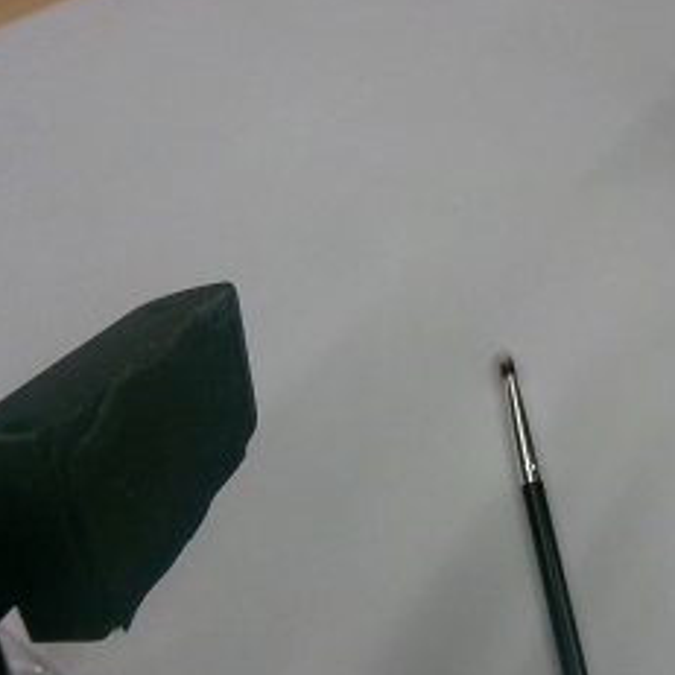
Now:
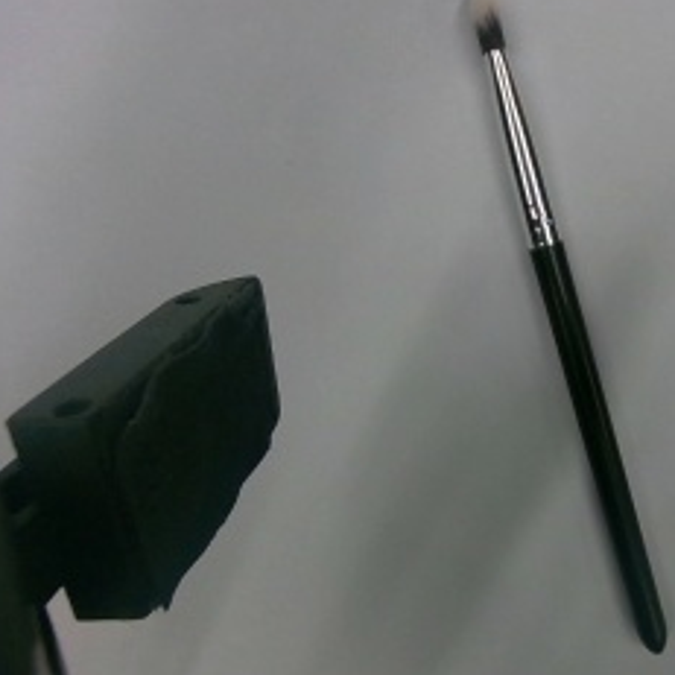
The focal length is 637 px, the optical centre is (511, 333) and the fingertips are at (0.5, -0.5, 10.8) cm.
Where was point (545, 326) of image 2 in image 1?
[528, 535]
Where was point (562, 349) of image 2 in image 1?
[539, 551]
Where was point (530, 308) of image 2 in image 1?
[518, 523]
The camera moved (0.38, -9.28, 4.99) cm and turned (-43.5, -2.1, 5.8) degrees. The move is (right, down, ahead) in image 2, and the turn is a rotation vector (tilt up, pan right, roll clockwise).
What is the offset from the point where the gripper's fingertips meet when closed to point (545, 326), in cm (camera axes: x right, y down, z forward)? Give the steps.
Match in image 1: (528, 535)
Lens distortion: small
Corrected for the turn = (528, 535) rotated by (43.5, 2.1, -5.8) degrees = (549, 20)
Shift in y = 20 - 326 = -306 px
Pixels from centre = 20 - 333 = -313 px
Depth = (focal length × move down - pixels from centre × move ahead) / shift = (637 × (-9.28) - (-313) × 4.99) / (-306) = (-5911.36 - (-1561.87)) / (-306) = -4349.49 / (-306) = 14.2 cm
Right of the camera = (x - centre x) × depth / focal length = (545 - 511) × 14.2 / 637 = 0.8 cm
Down from the camera = (y - centre y) × depth / focal length = (326 - 333) × 14.2 / 637 = -0.2 cm
Offset = (right, down, depth) - fingertips = (0.8, -0.2, 14.2) - (0.5, -0.5, 10.8) = (0.3, 0.3, 3.4) cm
Between the fingers? no
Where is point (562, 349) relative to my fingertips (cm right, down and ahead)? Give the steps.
Match in image 1: (539, 551)
Lens distortion: small
Corrected for the turn = (539, 551) rotated by (43.5, 2.1, -5.8) degrees = (562, 36)
Shift in y = 36 - 349 = -313 px
Pixels from centre = 36 - 333 = -297 px
Depth = (focal length × move down - pixels from centre × move ahead) / shift = (637 × (-9.28) - (-297) × 4.99) / (-313) = (-5911.36 - (-1482.03)) / (-313) = -4429.33 / (-313) = 14.2 cm
Right of the camera = (x - centre x) × depth / focal length = (562 - 511) × 14.2 / 637 = 1.1 cm
Down from the camera = (y - centre y) × depth / focal length = (349 - 333) × 14.2 / 637 = 0.4 cm
Offset = (right, down, depth) - fingertips = (1.1, 0.4, 14.2) - (0.5, -0.5, 10.8) = (0.6, 0.9, 3.4) cm
Between the fingers? no
